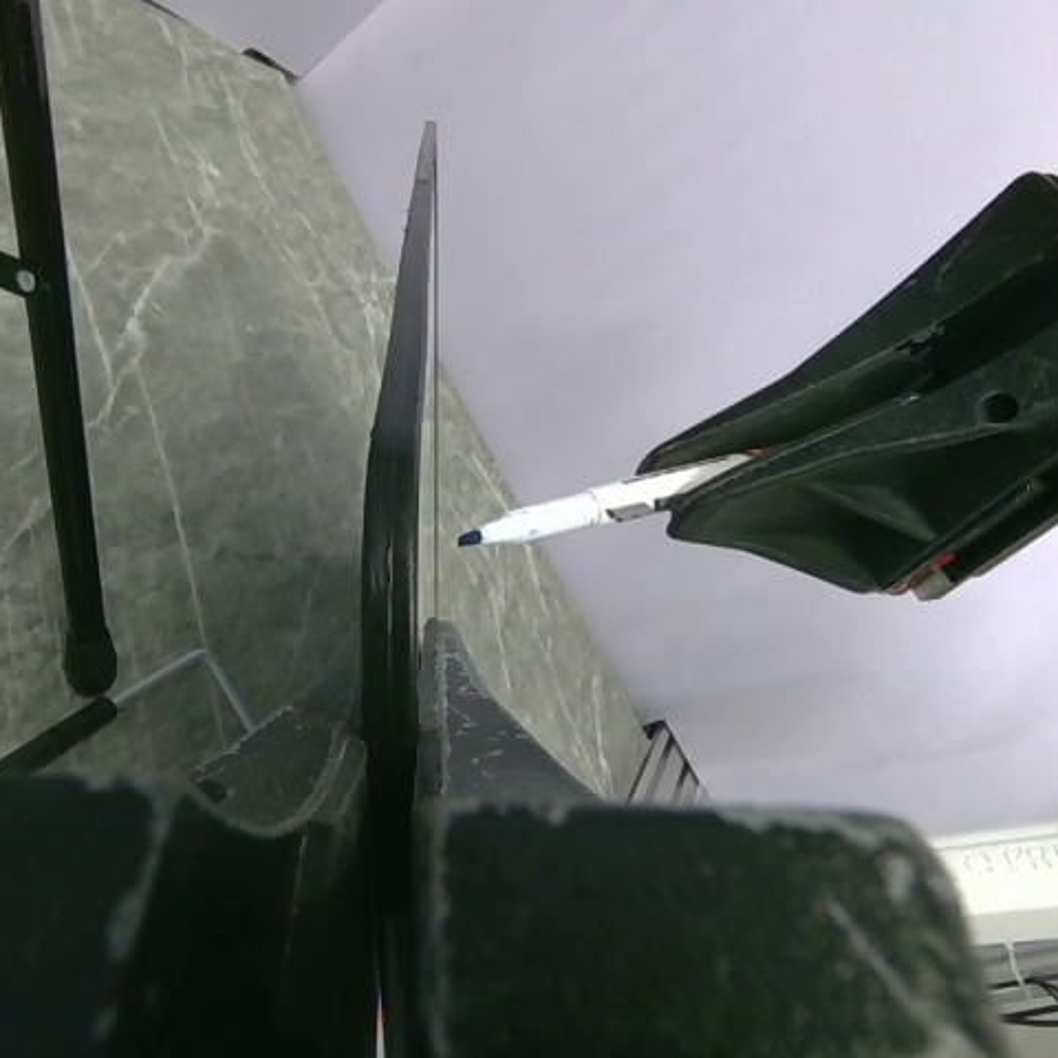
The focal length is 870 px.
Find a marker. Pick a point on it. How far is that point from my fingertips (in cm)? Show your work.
Where the fingertips would meet: pixel (414, 637), depth: about 14.9 cm
Marker: pixel (635, 497), depth: about 20.5 cm
Ahead = object depth - fingertip depth = 20.5 - 14.9 = 5.6 cm
Right of the fingertips: about 5.0 cm
Down from the fingertips: about -2.7 cm
Straight-line distance = sqrt(ahead^2 + right^2 + down^2) = sqrt(5.6^2 + 5.0^2 + (-2.7)^2) = 8.0 cm
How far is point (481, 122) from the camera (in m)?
0.766
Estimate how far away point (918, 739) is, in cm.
73.2
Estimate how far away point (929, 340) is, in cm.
21.4
